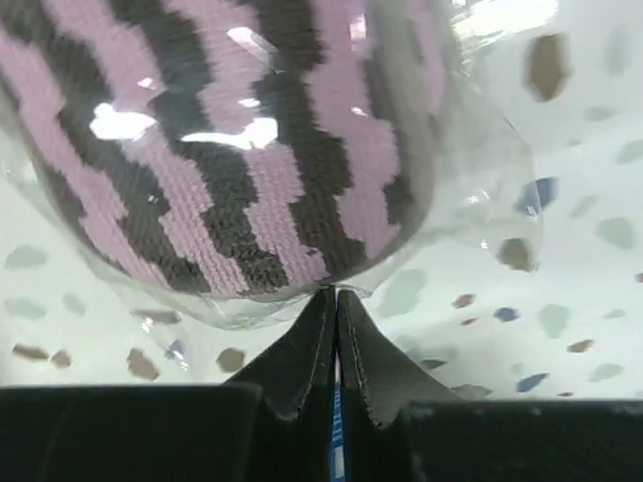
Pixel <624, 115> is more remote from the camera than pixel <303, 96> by 6.2 centimeters.
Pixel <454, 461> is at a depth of 3.1 centimeters.
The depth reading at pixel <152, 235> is 11.1 centimeters.
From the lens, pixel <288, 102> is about 9.7 centimeters away.
